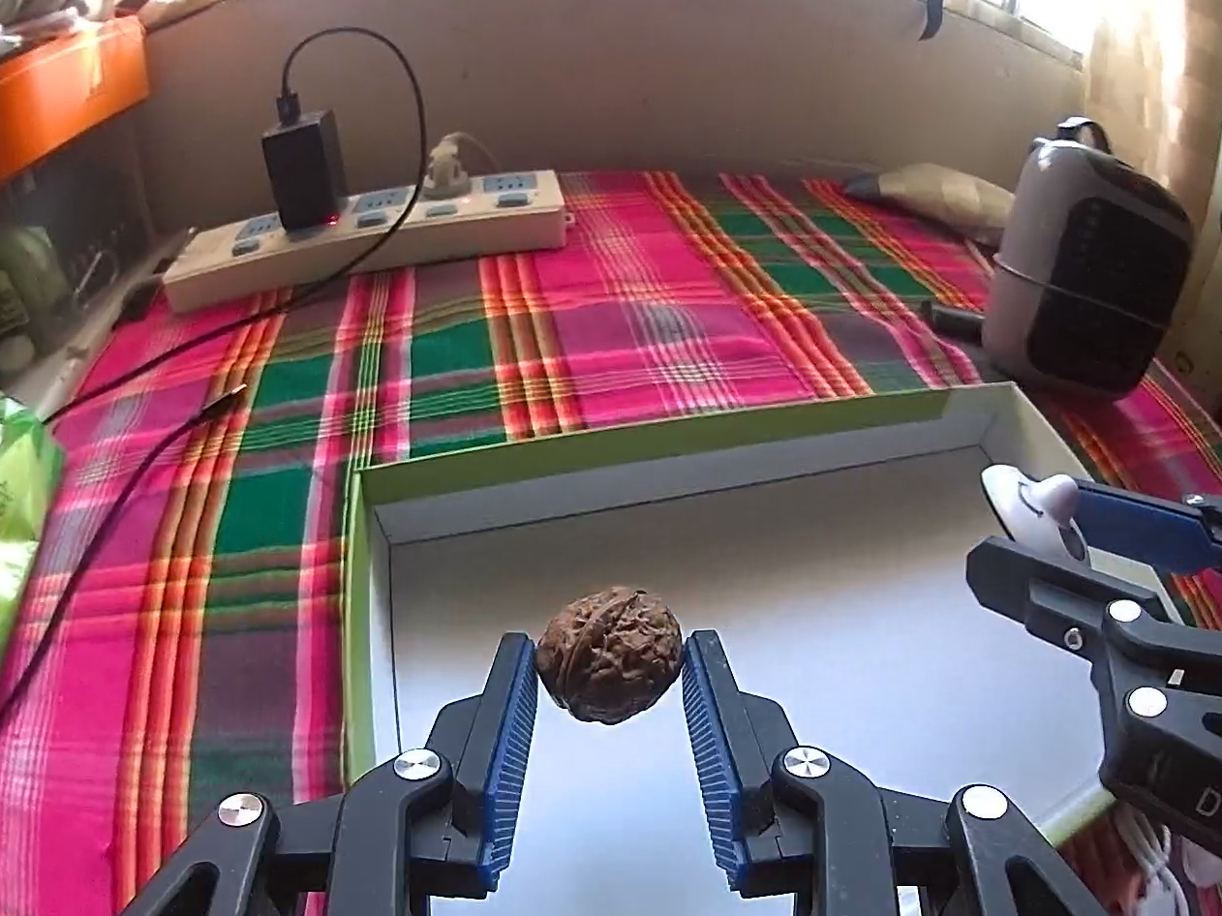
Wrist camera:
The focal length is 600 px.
Question: To reach the power strip, which way would the plaid cloth @ [190, 676] need to slide across the image, right or left?
Answer: right

Question: does moving the power strip to the plaid cloth @ [190, 676] mean bringing it closer to the camera or farther from the camera?
Answer: closer

Question: To get to the plaid cloth @ [190, 676] in this view, which way must the walnut slide, left or right?
Answer: left

Question: Is the walnut too wide for the robot's fingers, which open to 6 cm? Yes or no?
Answer: no

Question: Moving the power strip toward the plaid cloth @ [190, 676]: up or down, as seen in the picture?
Answer: down

